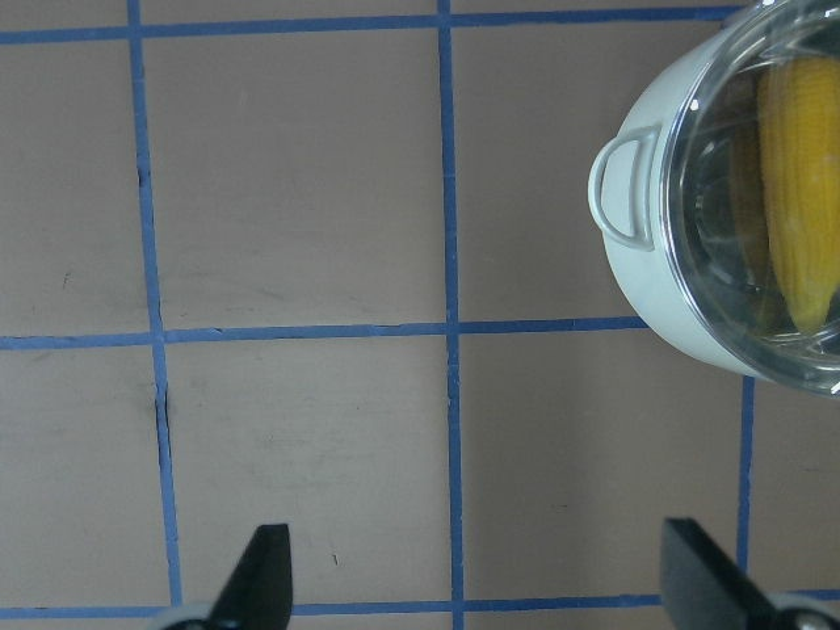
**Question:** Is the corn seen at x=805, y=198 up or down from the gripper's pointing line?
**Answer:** Up.

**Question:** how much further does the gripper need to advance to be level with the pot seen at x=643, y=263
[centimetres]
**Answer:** 24.6 cm.

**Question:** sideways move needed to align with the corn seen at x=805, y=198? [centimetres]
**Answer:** Right: 23.6 cm.

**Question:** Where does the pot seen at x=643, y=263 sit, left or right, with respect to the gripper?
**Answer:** Right.

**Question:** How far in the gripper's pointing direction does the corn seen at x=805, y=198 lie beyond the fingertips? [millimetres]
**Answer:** 245 mm.

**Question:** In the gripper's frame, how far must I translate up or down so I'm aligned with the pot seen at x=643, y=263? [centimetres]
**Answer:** Up: 6.7 cm.

